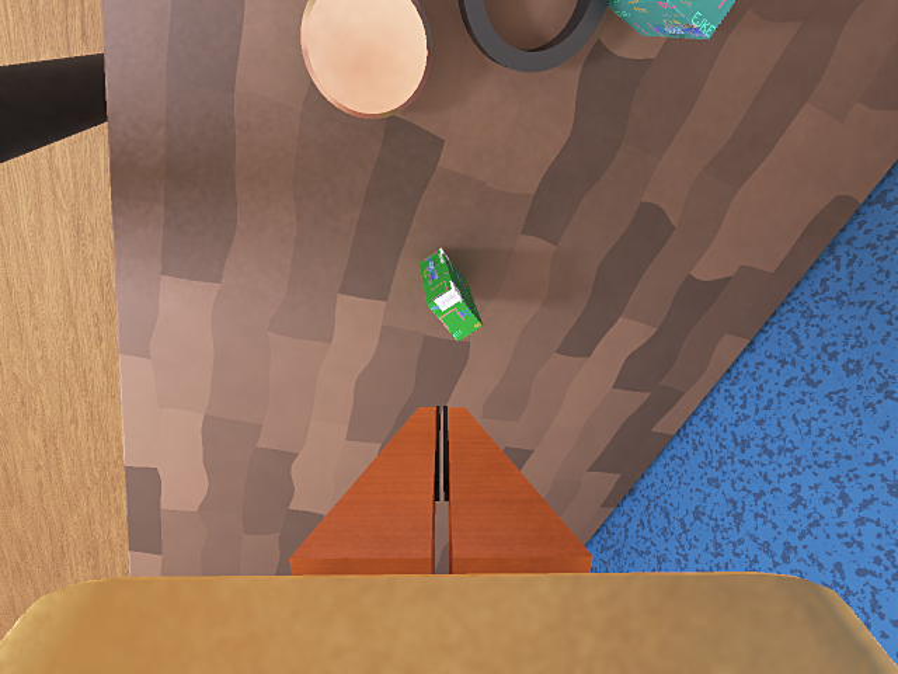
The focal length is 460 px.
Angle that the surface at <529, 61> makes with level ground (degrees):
0
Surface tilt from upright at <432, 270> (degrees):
0
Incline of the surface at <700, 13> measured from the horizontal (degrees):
0
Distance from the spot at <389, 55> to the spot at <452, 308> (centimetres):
18.0
